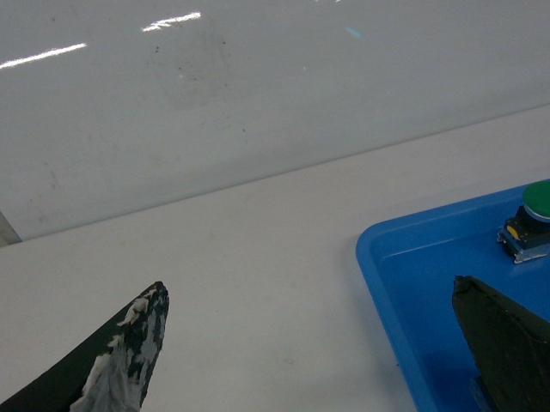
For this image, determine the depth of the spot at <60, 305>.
39.4 centimeters.
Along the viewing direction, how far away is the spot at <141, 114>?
43.7 centimeters.
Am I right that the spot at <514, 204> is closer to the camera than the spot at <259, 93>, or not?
Yes.
